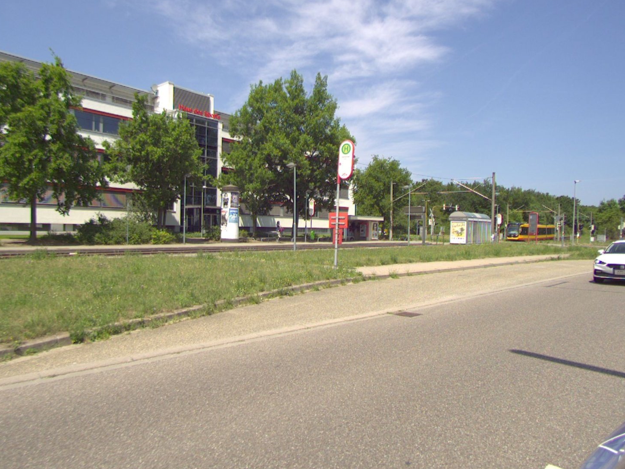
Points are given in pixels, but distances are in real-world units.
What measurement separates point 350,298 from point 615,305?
5.62 m

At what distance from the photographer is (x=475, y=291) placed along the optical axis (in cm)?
1216

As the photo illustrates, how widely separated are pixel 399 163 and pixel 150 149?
37490 millimetres

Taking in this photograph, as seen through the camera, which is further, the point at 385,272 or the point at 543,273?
the point at 543,273

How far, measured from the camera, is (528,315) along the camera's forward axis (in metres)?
8.67

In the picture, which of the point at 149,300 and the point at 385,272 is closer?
the point at 149,300

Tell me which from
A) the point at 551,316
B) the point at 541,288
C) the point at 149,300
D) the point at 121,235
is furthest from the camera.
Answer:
the point at 121,235

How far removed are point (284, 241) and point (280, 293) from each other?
28.2m

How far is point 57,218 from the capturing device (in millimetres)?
33039

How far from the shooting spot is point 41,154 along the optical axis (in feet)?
68.1

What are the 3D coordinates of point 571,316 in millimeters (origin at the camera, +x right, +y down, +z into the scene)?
(4809, 1477, 8565)

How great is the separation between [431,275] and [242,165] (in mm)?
24331

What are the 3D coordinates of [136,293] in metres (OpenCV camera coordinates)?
(-3.23, 1.04, 7.55)

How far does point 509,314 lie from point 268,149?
98.7 ft

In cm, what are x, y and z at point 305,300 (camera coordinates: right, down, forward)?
(-17, 137, 920)

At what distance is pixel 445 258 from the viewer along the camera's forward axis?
2056 cm

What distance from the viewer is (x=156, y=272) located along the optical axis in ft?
33.9

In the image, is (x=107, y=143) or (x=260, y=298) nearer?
(x=260, y=298)

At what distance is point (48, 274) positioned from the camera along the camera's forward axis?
9.29 meters

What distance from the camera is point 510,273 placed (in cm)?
1663

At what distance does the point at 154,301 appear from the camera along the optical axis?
6909 mm

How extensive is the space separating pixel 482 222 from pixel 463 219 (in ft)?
11.2

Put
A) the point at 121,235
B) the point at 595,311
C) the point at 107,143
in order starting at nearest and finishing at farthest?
1. the point at 595,311
2. the point at 121,235
3. the point at 107,143
